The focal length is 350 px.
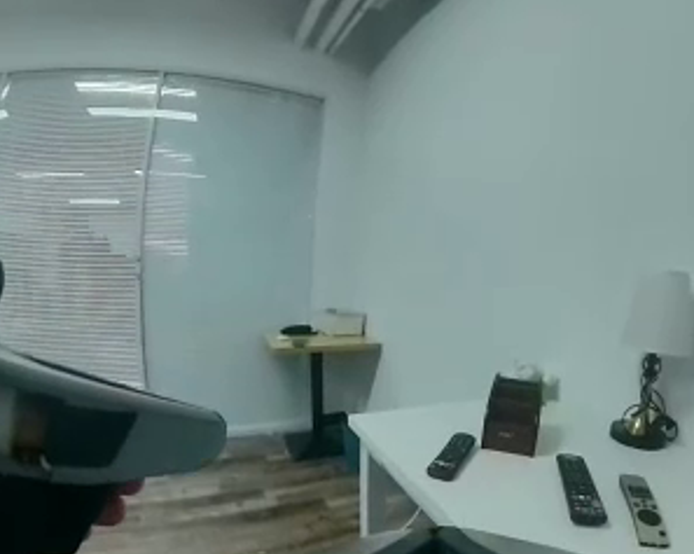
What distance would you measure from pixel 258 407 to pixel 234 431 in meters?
0.235

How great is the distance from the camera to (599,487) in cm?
39.3

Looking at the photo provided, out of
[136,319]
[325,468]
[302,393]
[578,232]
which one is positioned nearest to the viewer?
[578,232]

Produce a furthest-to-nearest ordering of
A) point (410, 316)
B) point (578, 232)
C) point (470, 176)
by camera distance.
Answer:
point (410, 316) > point (470, 176) > point (578, 232)

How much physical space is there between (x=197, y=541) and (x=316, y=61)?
2.963 meters

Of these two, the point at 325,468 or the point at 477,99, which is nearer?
the point at 477,99

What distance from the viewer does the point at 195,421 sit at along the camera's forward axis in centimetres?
13.6

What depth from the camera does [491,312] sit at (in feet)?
3.865

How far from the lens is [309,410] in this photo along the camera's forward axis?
2.488 meters

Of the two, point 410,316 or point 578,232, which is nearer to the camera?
point 578,232

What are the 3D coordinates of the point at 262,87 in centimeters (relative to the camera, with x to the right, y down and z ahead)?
(-60.6, -129.4, 243.7)

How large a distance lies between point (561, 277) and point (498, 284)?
274mm

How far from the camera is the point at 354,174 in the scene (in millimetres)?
2608

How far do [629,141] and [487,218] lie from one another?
582 millimetres

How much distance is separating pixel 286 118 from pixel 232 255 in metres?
0.997

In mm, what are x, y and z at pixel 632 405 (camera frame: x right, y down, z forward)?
(683, 289, 630)

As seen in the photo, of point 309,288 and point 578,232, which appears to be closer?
point 578,232

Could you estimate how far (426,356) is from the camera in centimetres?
157.0

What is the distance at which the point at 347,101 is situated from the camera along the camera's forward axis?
260.2cm

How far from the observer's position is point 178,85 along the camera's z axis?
7.498ft

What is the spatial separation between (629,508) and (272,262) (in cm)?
234.6

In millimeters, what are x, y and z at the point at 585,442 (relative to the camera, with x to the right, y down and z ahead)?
(485, 333, 560)

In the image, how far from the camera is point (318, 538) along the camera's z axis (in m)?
1.285
